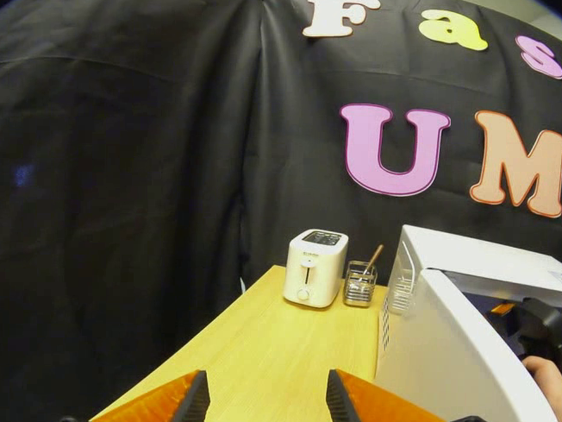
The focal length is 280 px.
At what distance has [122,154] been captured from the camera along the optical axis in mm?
476

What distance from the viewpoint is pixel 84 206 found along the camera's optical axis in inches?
16.02

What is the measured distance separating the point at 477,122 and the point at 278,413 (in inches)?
35.32

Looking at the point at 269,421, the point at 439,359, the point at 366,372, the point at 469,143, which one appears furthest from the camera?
the point at 469,143

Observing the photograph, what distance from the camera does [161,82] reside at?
20.70 inches

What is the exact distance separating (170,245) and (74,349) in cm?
35.5

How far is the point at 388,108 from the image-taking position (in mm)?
711

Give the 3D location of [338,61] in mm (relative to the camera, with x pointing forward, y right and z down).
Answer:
(742, 181, -544)

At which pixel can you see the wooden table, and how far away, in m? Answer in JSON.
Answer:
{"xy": [271, 368], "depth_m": 0.366}

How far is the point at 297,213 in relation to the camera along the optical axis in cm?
85.1

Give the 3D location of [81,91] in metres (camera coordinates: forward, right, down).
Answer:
(0.355, -0.347, -0.267)

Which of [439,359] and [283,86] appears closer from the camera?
[439,359]

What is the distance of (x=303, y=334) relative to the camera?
1.574 feet

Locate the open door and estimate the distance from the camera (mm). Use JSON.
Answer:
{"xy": [462, 368], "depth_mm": 147}

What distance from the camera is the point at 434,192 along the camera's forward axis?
0.689 m

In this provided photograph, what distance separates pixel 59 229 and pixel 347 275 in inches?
25.58

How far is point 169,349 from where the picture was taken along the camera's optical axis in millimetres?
612

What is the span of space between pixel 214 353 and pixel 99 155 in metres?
0.454

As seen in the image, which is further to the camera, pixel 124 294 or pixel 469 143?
pixel 469 143
